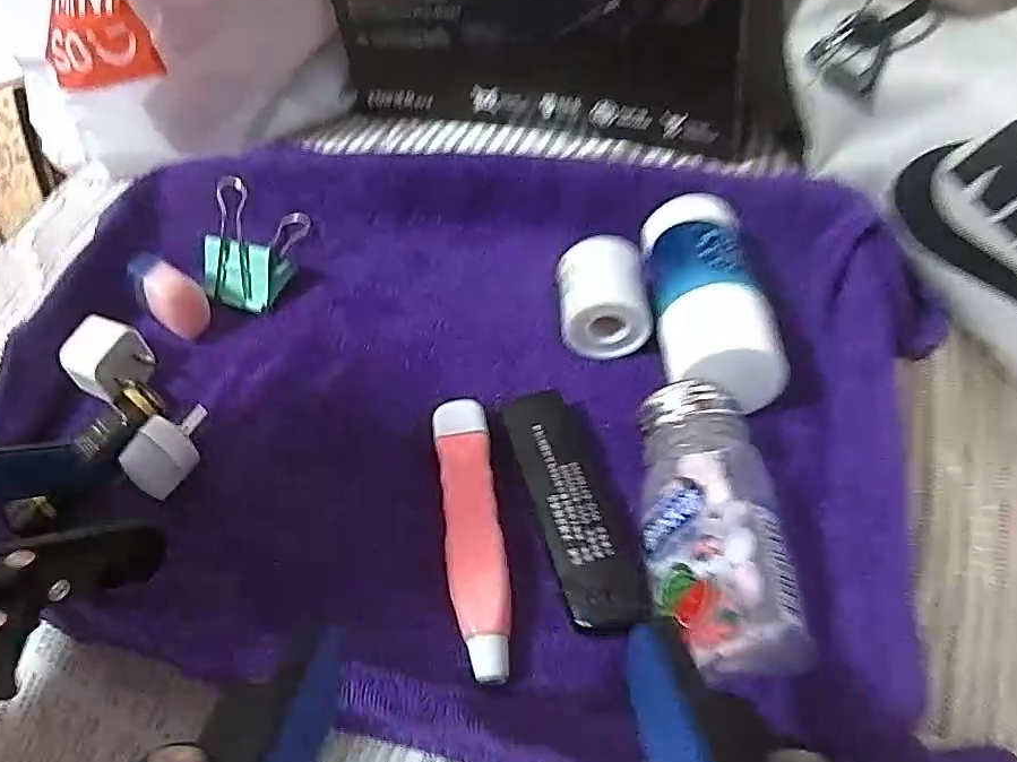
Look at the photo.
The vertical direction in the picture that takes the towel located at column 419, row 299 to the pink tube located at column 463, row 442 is down.
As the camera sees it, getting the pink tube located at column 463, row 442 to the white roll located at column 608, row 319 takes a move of 48 mm to the right, 42 mm up and 20 mm forward.
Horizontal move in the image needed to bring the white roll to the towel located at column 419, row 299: left.
